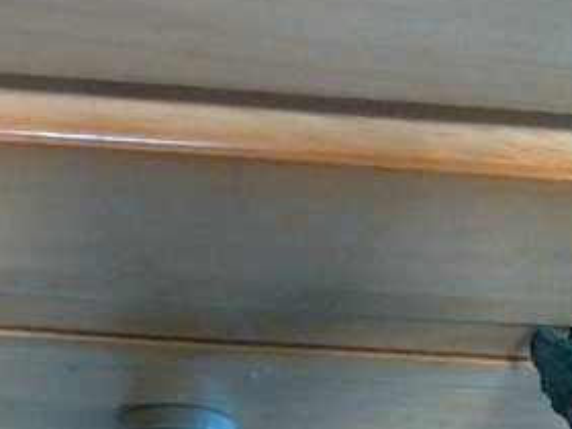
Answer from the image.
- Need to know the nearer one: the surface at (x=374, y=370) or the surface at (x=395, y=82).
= surface at (x=395, y=82)
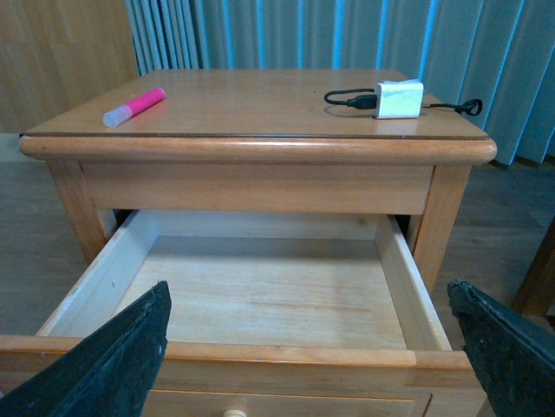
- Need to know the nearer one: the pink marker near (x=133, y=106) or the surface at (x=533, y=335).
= surface at (x=533, y=335)
